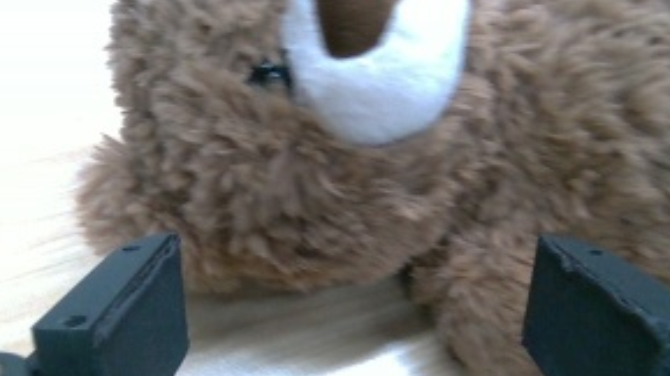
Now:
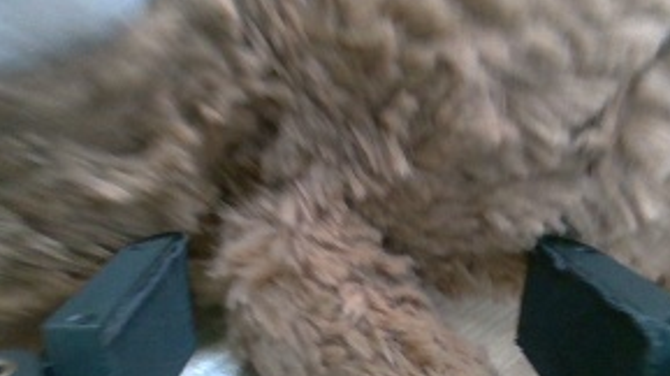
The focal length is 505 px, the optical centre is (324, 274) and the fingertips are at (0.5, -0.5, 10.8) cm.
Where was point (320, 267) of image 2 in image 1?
[518, 274]
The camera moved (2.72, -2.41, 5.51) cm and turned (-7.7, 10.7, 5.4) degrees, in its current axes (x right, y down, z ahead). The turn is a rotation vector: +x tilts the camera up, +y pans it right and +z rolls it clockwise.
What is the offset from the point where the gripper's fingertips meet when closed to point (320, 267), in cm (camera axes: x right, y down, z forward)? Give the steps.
In image 1: (518, 274)
Lens distortion: small
With the camera's turn undone = (518, 274) rotated by (7.7, -10.7, -5.4) degrees = (413, 194)
Parallax in x = 413 - 320 = 93 px
Pixels from centre = 413 - 324 = 89 px
Depth = (focal length · move right - pixels from centre · move ahead) / parallax = (505 · 2.72 - 89 · 5.51) / 93 = (1373.6 - 490.39) / 93 = 883.21 / 93 = 9.5 cm
Right of the camera = (x - centre x) · depth / focal length = (320 - 324) · 9.5 / 505 = -0.1 cm
Down from the camera = (y - centre y) · depth / focal length = (267 - 274) · 9.5 / 505 = -0.1 cm
Offset = (right, down, depth) - fingertips = (-0.1, -0.1, 9.5) - (0.5, -0.5, 10.8) = (-0.6, 0.4, -1.3) cm
Between the fingers? yes
